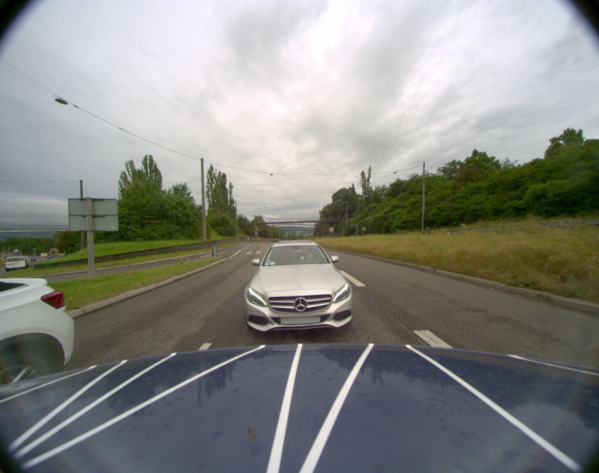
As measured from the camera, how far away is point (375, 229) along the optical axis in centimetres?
4877

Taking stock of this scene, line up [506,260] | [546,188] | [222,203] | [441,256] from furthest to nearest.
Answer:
[222,203], [546,188], [441,256], [506,260]

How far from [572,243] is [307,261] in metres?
7.25

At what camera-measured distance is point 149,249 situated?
20948 mm

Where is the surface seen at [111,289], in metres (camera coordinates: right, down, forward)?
(-6.07, 1.61, 6.76)

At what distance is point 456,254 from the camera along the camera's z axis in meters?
7.71

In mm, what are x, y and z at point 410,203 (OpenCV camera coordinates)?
(21358, -6888, 41098)

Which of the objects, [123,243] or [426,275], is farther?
[123,243]

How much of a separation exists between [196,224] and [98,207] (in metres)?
22.7

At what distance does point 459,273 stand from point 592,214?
782 inches

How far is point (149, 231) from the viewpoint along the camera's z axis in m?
26.6

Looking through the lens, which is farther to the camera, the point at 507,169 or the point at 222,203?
the point at 222,203

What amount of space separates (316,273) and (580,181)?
27.6 meters

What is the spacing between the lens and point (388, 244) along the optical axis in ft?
48.1

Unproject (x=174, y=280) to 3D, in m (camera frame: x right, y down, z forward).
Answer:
(-4.87, 1.63, 8.12)

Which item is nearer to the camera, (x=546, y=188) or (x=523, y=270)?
(x=523, y=270)

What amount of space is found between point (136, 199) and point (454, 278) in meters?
33.8

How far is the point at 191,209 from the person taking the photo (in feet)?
102

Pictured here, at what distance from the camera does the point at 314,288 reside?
333cm

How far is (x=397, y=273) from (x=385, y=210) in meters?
44.3

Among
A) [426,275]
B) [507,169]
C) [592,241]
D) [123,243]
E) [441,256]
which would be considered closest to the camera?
[592,241]

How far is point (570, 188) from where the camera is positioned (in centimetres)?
1768

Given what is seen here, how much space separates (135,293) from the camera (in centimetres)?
637
